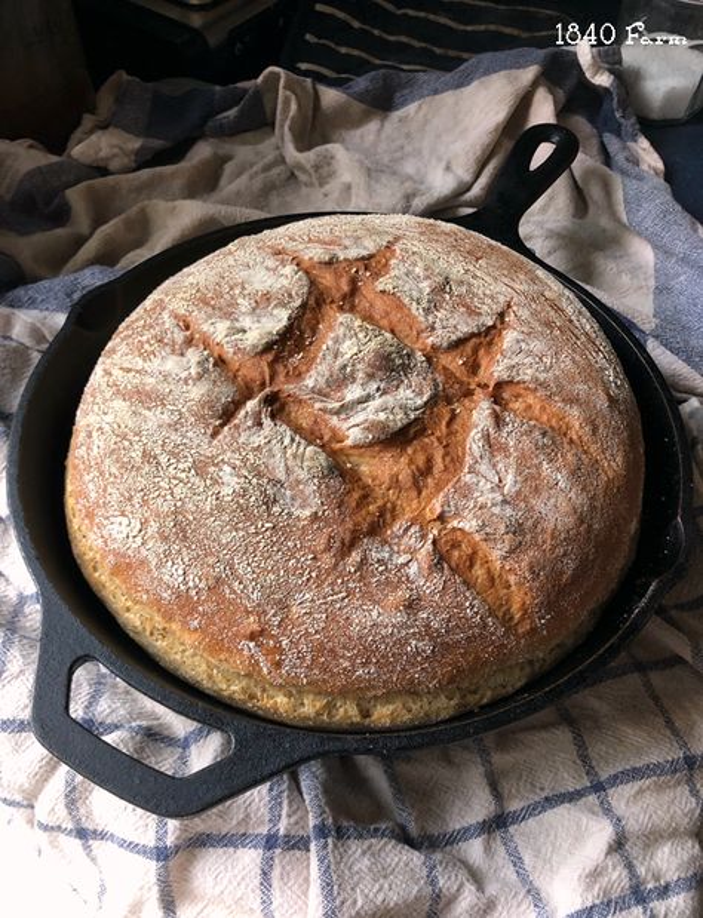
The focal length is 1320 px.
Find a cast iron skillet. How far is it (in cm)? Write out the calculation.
Location: (246, 730)
Edges: (45, 635), (668, 398)
Apparent size = √((668 − 45)² + (635 − 398)²) = 667 px
Actual size ≈ 30.0 cm
Distance = focal length × actual size ÷ apparent size = 1320 × 30.0 ÷ 667 = 59.4 cm
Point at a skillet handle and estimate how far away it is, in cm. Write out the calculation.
Location: (134, 773)
Edges: (36, 693), (329, 752)
Apparent size = √((329 − 36)² + (752 − 693)²) = 299 px
Actual size ≈ 12.4 cm
Distance = focal length × actual size ÷ apparent size = 1320 × 12.4 ÷ 299 = 54.7 cm
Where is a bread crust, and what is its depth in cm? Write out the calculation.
Location: (355, 473)
Edges: (70, 487), (639, 456)
Apparent size = √((639 − 70)² + (487 − 456)²) = 570 px
Actual size ≈ 24.8 cm
Distance = focal length × actual size ÷ apparent size = 1320 × 24.8 ÷ 570 = 57.4 cm
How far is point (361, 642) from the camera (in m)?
0.548
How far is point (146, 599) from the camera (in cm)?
56.7
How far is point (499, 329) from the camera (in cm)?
61.4
